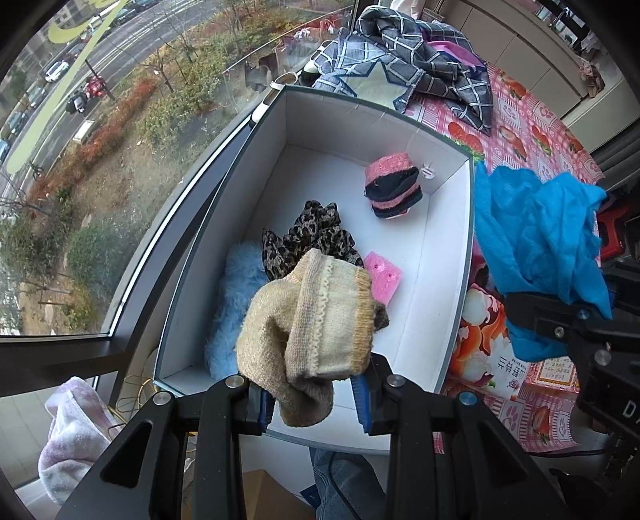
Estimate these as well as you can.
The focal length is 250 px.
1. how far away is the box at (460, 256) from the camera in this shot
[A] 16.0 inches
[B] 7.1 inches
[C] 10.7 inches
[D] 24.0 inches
B
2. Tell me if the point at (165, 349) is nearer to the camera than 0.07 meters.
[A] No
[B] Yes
A
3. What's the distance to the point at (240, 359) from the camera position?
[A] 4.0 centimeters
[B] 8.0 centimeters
B
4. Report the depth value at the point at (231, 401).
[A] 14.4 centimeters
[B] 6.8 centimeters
B
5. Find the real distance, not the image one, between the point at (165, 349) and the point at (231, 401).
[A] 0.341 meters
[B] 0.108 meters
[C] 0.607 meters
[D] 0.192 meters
B
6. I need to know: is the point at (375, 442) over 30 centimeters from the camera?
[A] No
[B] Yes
A
